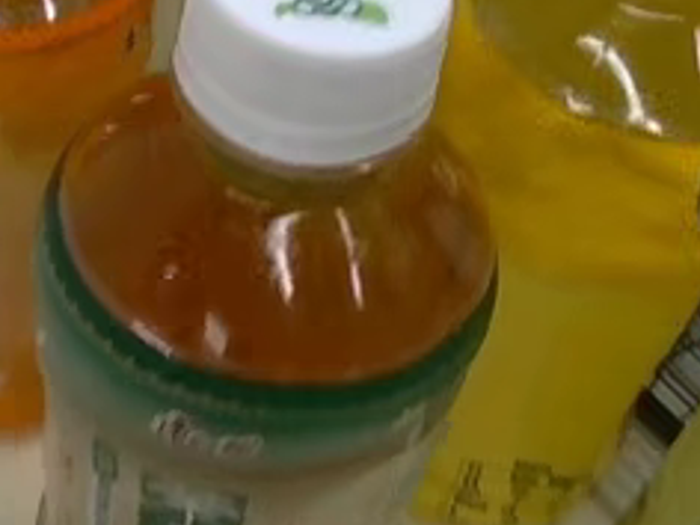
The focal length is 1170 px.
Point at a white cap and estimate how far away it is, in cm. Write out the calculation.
Pixel: (312, 28)
Endpoints: (186, 7), (439, 58)
Apparent size = √((439 - 186)² + (58 - 7)²) = 258 px
True size ≈ 3.0 cm
Depth = focal length × true size / apparent size = 1170 × 3.0 / 258 = 13.6 cm
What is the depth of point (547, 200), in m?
0.188
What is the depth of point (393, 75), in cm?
13.1
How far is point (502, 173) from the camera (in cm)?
19.0
